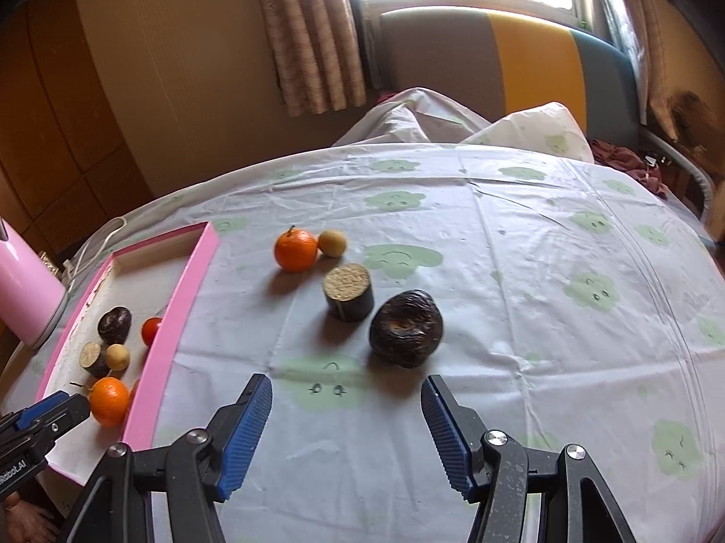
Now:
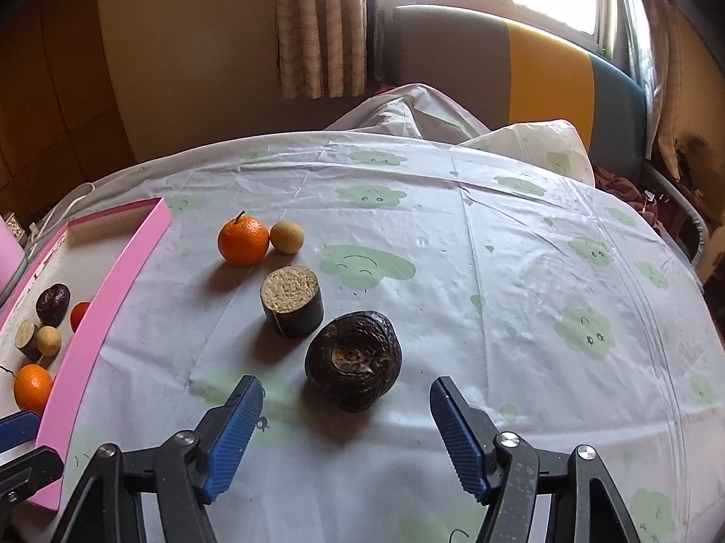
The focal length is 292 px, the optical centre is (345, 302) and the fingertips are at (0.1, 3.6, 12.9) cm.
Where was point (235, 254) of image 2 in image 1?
[291, 262]
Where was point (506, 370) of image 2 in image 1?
[526, 327]
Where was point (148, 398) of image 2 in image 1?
[231, 389]
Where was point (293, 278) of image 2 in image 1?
[348, 273]
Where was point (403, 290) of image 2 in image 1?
[435, 274]
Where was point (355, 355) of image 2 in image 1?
[408, 323]
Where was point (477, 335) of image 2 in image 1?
[500, 303]
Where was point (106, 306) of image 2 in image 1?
[176, 319]
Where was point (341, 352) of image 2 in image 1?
[397, 323]
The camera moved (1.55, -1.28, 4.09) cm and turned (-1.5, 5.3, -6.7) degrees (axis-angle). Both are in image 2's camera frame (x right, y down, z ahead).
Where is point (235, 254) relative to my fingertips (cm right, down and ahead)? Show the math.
In image 1: (291, 262)
Lens distortion: too large to triangulate
Depth by eye ≈ 19.4 cm
Right of the camera ≈ -7.8 cm
Down from the camera ≈ -3.3 cm
Offset = (right, down, depth) - fingertips = (-7.8, -3.3, 19.4) - (0.1, 3.6, 12.9) = (-7.9, -6.9, 6.5) cm
If I closed now, would that point be between the fingertips? no
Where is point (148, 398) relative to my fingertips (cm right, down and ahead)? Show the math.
In image 1: (231, 389)
Lens distortion: too large to triangulate
Depth by eye ≈ 13.8 cm
Right of the camera ≈ -11.8 cm
Down from the camera ≈ 5.8 cm
Offset = (right, down, depth) - fingertips = (-11.8, 5.8, 13.8) - (0.1, 3.6, 12.9) = (-11.9, 2.2, 0.9) cm
If I closed now, would that point be between the fingertips? no
